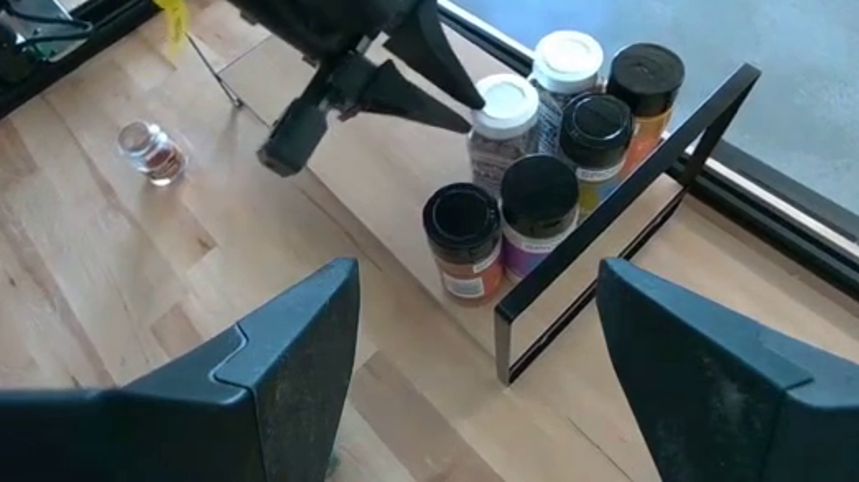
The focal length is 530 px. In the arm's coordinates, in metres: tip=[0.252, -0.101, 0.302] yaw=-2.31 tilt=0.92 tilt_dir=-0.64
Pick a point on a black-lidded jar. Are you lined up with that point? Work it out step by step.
Black-lidded jar: pixel (459, 216)
Spot straight below the gripper: (507, 445)
Gap right in the picture ≈ -0.016 m
Gap up in the picture ≈ 0.106 m
Picture right, in the arm's axes = (cos(yaw), sin(yaw)) = (cos(-2.31), sin(-2.31)) = (-0.674, -0.739)
Picture up, in the arm's axes = (-sin(yaw), cos(yaw)) = (0.739, -0.674)
Move = gap right × picture right + gap up × picture up = -0.016 × (-0.674, -0.739) + 0.106 × (0.739, -0.674) = (0.089, -0.060) m
New position = tip + move = (0.252, -0.101) + (0.089, -0.060) = (0.341, -0.161) m
Distance to move = √(0.089² + (-0.060)²) = 0.107 m
Lined up (within 0.02 m)? 0.107 ≥ 0.02, so no
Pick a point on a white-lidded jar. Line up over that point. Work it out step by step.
White-lidded jar: pixel (570, 53)
Spot straight below the gripper: (507, 445)
Gap right in the picture ≈ 0.060 m
Gap up in the picture ≈ 0.218 m
Picture right, in the arm's axes = (cos(yaw), sin(yaw)) = (cos(-2.31), sin(-2.31)) = (-0.674, -0.739)
Picture up, in the arm's axes = (-sin(yaw), cos(yaw)) = (0.739, -0.674)
Move = gap right × picture right + gap up × picture up = 0.060 × (-0.674, -0.739) + 0.218 × (0.739, -0.674) = (0.121, -0.191) m
New position = tip + move = (0.252, -0.101) + (0.121, -0.191) = (0.373, -0.292) m
Distance to move = √(0.121² + (-0.191)²) = 0.226 m
Lined up already (within 0.02 m)? 0.226 ≥ 0.02, so no
